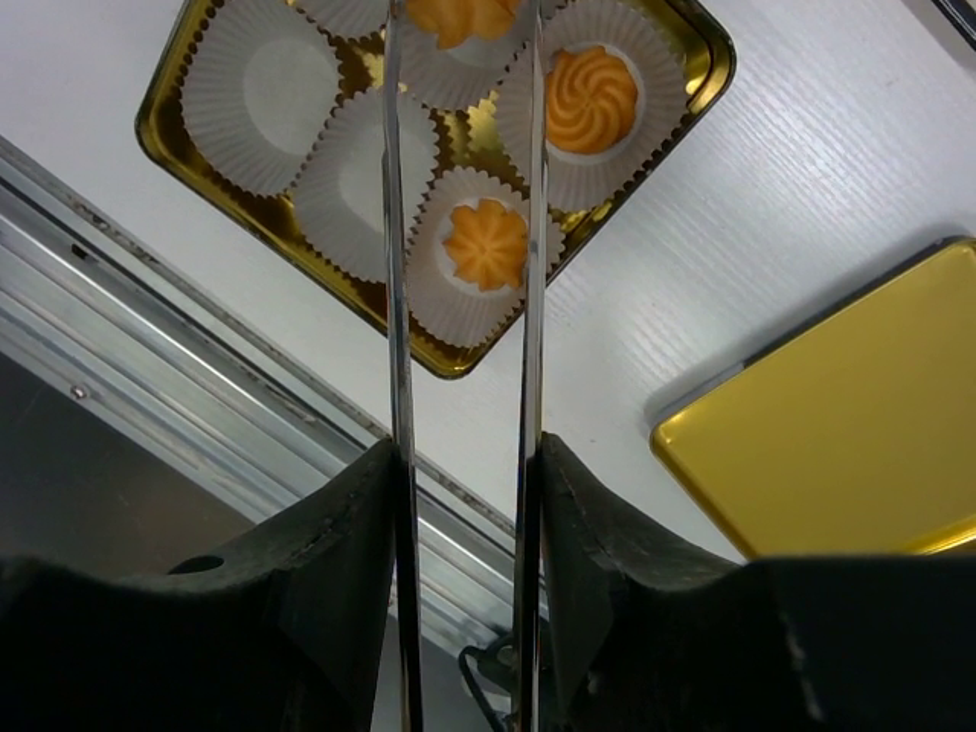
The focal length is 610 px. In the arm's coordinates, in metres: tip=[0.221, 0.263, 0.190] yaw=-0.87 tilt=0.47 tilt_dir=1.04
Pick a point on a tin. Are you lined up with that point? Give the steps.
Tin: at (690, 35)
Where the gripper would land: (536, 271)
Offset right in the picture: about 0.056 m
Offset up in the picture: about 0.098 m
Picture right, in the arm's axes = (cos(yaw), sin(yaw)) = (cos(-0.87), sin(-0.87)) = (0.645, -0.764)
Picture up, in the arm's axes = (-sin(yaw), cos(yaw)) = (0.764, 0.645)
Move = offset right * picture right + offset up * picture up = 0.056 * (0.645, -0.764) + 0.098 * (0.764, 0.645) = (0.111, 0.020) m
Target = tip + move = (0.221, 0.263) + (0.111, 0.020) = (0.332, 0.283) m
Length of the move = sqrt(0.111^2 + 0.020^2) = 0.113 m
Lined up (within 0.02 m)? 0.113 >= 0.02, so no
